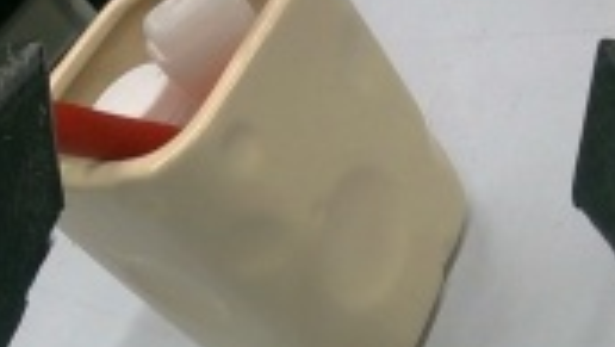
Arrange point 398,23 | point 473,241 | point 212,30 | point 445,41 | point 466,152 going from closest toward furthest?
point 212,30
point 473,241
point 466,152
point 445,41
point 398,23

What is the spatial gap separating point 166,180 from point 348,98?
5.4 cm

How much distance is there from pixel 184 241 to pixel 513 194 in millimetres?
119

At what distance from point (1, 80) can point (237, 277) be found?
0.097 meters

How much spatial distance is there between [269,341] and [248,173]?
60 millimetres

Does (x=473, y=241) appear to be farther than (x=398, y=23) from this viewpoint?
No

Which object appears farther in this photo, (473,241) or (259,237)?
(473,241)

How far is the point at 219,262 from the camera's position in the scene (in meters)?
0.180

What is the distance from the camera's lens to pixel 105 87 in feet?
0.749

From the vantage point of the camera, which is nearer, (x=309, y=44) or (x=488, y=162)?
(x=309, y=44)

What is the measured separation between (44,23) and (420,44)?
1.617 m

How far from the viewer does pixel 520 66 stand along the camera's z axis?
0.286 meters

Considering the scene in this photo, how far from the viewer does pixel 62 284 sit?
348 millimetres

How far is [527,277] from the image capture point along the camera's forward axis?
0.228 meters

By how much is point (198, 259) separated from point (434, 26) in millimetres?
188

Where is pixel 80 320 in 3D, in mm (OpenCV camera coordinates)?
(-96, 61, 325)

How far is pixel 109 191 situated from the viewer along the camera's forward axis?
0.169 metres

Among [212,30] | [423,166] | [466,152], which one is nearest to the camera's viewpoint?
[212,30]

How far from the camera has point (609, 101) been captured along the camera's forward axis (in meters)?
0.103

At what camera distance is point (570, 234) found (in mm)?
230

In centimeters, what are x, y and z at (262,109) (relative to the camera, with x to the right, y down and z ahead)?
(-1.0, -1.4, 17.1)

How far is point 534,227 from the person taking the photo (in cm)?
23.8

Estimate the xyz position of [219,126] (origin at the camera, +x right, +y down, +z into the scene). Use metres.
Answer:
(-0.019, -0.010, 0.164)
